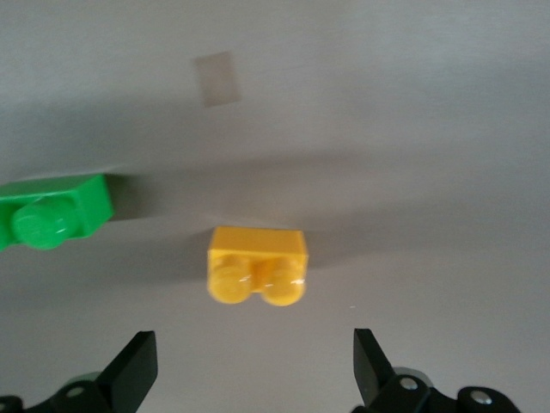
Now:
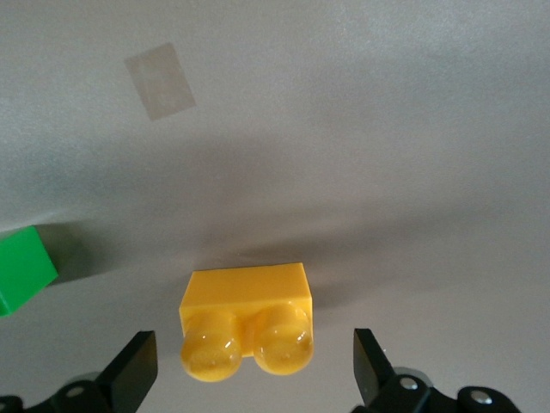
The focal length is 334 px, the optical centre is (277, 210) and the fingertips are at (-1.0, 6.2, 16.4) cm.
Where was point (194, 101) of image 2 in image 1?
[240, 97]
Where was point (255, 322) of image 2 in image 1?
[262, 267]
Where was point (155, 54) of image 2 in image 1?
[215, 58]
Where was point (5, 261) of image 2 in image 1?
[88, 198]
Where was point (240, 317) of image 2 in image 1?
[252, 262]
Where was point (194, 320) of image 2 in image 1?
[217, 260]
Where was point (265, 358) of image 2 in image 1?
[268, 291]
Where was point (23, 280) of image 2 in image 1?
[96, 213]
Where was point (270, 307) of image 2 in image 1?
[274, 258]
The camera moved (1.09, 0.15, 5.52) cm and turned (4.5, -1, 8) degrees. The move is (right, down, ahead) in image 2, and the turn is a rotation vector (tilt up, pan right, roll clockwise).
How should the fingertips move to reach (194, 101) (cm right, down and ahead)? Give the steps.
Match in image 1: (240, 97)
Lens distortion: small
With the camera's turn undone = (240, 97) rotated by (-4.5, 1, -8) degrees = (233, 131)
Disparity in x = 233 - 194 = 39 px
Pixels from centre = 233 - 277 = -44 px
Depth = (focal length * move right - pixels from centre * move ahead) / disparity = (334 * 1.09 - (-44) * 5.52) / 39 = (364.06 - (-242.88)) / 39 = 606.94 / 39 = 15.6 cm
Right of the camera = (x - centre x) * depth / focal length = (194 - 277) * 15.6 / 334 = -3.9 cm
Down from the camera = (y - centre y) * depth / focal length = (101 - 210) * 15.6 / 334 = -5.1 cm
From the fingertips = (right, down, depth) - fingertips = (-3.9, -5.1, 15.6) - (-1.0, 6.2, 16.4) = (-2.9, -11.3, -0.8) cm
Between the fingers? no
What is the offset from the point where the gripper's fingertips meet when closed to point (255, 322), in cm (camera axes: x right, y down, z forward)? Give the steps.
Match in image 1: (262, 267)
Lens distortion: small
With the camera's turn undone = (262, 267) rotated by (-4.5, 1, -8) degrees = (278, 295)
Disparity in y = 295 - 322 = -27 px
Pixels from centre = 295 - 210 = 85 px
Depth = (focal length * move down - pixels from centre * move ahead) / disparity = (334 * 0.15 - 85 * 5.52) / (-27) = (50.1 - 469.2) / (-27) = -419.1 / (-27) = 15.5 cm
Right of the camera = (x - centre x) * depth / focal length = (255 - 277) * 15.5 / 334 = -1.0 cm
Down from the camera = (y - centre y) * depth / focal length = (322 - 210) * 15.5 / 334 = 5.2 cm
From the fingertips = (right, down, depth) - fingertips = (-1.0, 5.2, 15.5) - (-1.0, 6.2, 16.4) = (0.0, -1.0, -0.9) cm
Between the fingers? maybe
